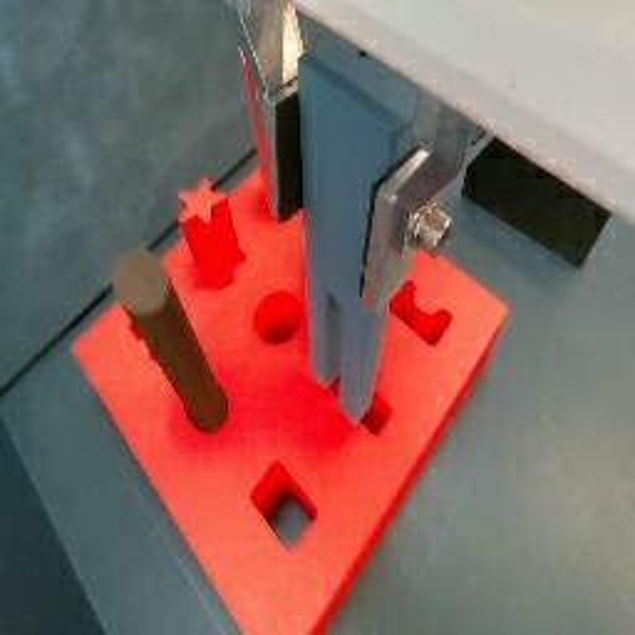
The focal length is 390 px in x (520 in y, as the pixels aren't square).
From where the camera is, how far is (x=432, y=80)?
74mm

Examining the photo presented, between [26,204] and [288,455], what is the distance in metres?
0.29

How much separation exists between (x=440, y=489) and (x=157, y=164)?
346mm

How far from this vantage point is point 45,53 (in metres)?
0.35

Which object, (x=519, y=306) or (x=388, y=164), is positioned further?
(x=519, y=306)

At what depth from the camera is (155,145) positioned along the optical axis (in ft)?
1.29

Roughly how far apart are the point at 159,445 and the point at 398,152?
8.26 inches

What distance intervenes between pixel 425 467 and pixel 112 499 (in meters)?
0.23

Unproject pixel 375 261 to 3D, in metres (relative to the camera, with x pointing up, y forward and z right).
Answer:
(0.015, 0.129, 0.022)

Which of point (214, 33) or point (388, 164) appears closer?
point (388, 164)

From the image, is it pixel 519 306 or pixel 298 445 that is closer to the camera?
pixel 298 445

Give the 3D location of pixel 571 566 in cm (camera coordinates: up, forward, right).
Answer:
(-11.8, 24.5, 16.7)

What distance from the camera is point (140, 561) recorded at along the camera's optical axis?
10.56 inches

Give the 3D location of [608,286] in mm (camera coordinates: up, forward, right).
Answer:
(22, 332, 258)

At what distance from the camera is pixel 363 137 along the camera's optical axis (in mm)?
119

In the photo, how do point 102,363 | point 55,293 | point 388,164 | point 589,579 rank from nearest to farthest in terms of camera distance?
point 388,164
point 589,579
point 102,363
point 55,293

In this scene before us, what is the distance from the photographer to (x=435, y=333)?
291 millimetres

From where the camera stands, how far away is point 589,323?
0.32m

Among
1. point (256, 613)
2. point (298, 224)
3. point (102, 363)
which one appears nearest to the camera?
point (256, 613)

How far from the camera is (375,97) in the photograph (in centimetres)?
11.4

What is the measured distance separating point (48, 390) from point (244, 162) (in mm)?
261

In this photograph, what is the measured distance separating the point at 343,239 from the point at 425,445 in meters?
0.13

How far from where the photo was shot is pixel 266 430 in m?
0.25
